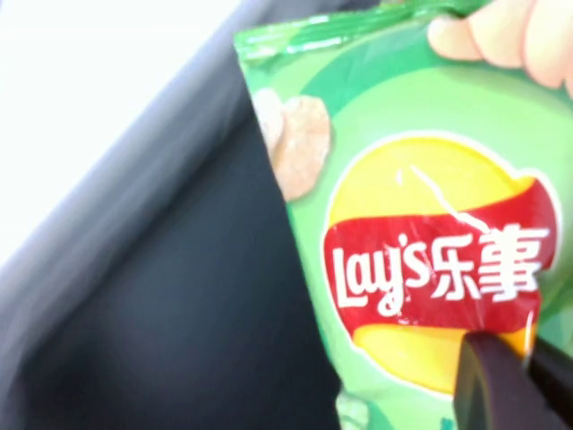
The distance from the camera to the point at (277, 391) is 18 inches.
